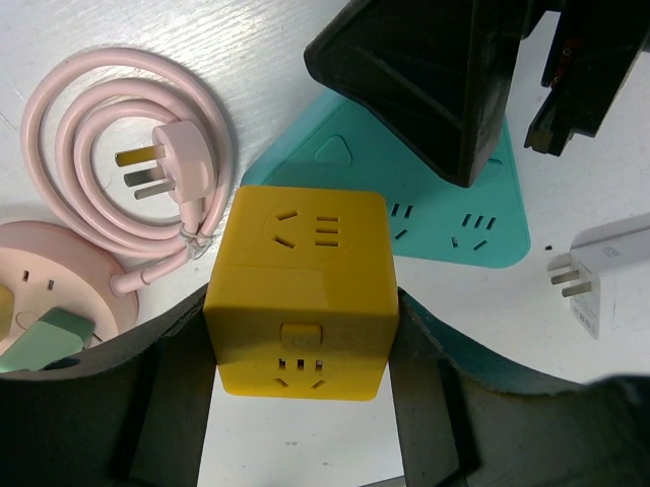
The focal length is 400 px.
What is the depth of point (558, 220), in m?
0.230
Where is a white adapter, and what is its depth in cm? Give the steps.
Pixel: (607, 274)
Endpoints: (597, 241), (617, 333)
Size in the image = sqrt((617 - 597)^2 + (333 - 241)^2) = 94 px
Actual size: about 5.5 cm
Depth = focal length * actual size / size in the image = 400 * 5.5 / 94 = 23.4 cm
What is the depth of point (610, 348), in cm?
28.2
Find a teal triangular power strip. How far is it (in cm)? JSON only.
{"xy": [337, 146], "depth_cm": 16.3}
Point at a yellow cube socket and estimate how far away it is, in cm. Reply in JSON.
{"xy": [301, 308], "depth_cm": 11.6}
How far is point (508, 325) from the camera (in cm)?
26.9
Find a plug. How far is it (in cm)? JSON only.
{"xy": [184, 171], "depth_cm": 17.2}
